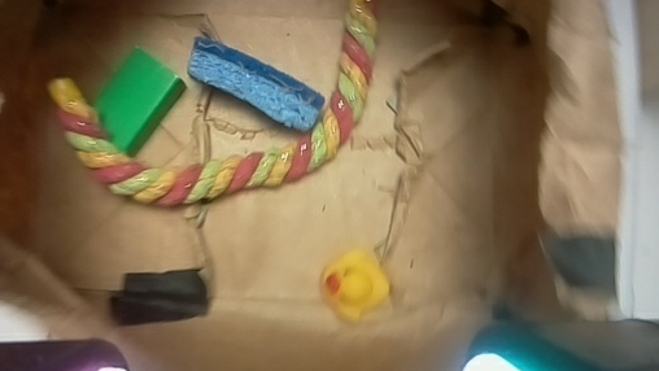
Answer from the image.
- Quick check: the duck wider than 0.72 in?
- yes
- Please tell me the depth of the duck as seen from the camera.
- Maybe 8.2 in.
